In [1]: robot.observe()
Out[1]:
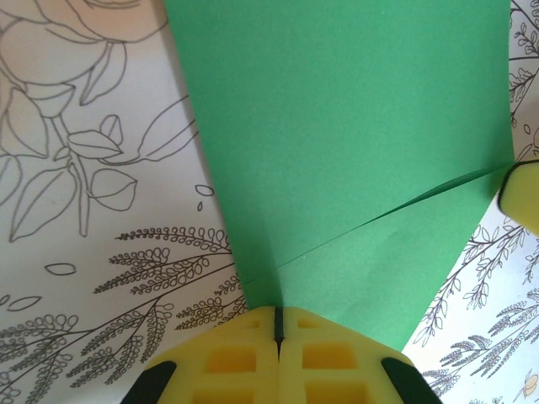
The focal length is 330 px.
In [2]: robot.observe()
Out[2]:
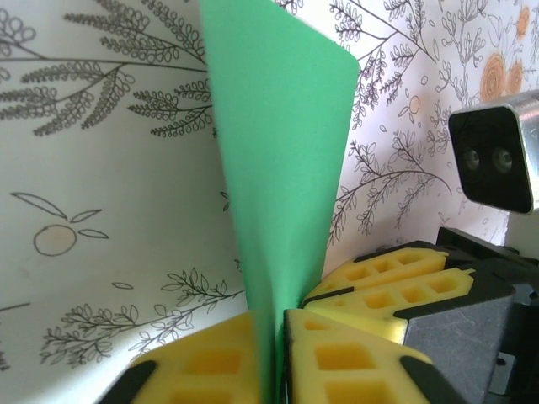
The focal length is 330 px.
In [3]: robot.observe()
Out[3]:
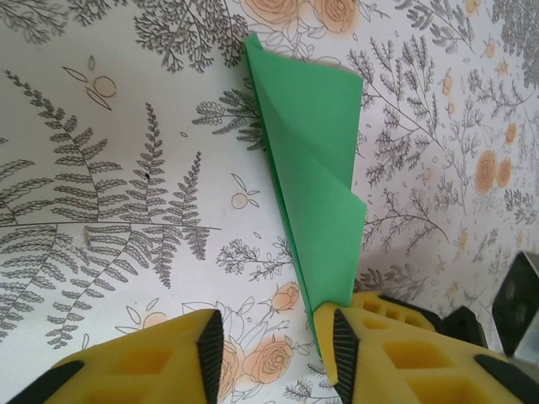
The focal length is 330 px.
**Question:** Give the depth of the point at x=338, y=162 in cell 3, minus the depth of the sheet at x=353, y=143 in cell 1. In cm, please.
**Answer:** 9.7 cm

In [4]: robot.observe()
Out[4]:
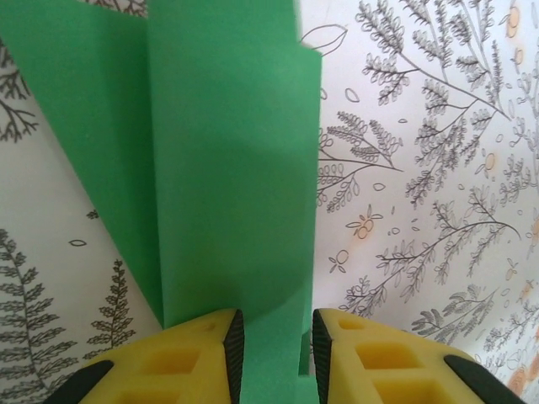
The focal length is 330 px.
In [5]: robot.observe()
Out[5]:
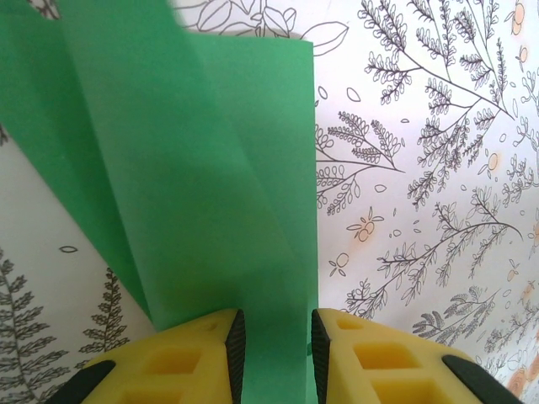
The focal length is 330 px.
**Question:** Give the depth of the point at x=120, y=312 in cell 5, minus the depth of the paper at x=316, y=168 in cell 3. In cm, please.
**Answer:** -7.3 cm

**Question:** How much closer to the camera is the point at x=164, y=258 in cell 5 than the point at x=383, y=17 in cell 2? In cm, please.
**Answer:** 5.8 cm

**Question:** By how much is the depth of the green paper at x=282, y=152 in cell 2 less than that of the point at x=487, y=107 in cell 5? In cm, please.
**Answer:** 5.6 cm

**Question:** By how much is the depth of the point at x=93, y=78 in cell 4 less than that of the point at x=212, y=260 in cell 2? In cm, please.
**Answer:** 4.1 cm

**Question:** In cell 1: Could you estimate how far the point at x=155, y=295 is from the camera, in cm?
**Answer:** 7.9 cm

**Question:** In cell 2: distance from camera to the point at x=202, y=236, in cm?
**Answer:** 10.3 cm

